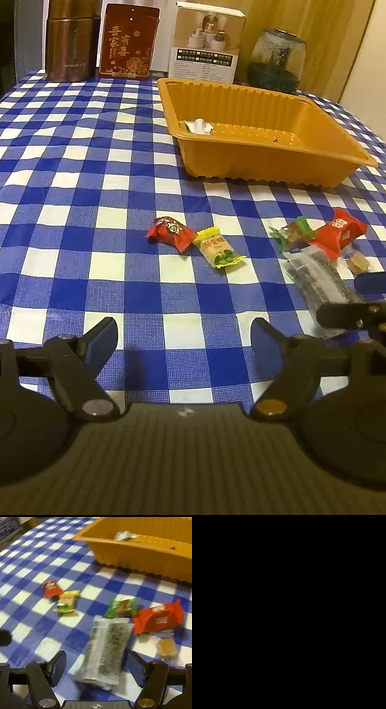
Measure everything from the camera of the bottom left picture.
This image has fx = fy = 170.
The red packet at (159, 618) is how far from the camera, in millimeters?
186 millimeters, roughly.
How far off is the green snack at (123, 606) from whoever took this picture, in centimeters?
It's about 22.1 centimeters away.
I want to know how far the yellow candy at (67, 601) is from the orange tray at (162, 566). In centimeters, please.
~16.1 centimeters
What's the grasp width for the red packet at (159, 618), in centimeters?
3.0 centimeters, roughly.
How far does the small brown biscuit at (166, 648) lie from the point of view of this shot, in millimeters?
175 millimeters or so.
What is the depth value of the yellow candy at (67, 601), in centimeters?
It's roughly 24.5 centimeters from the lens.
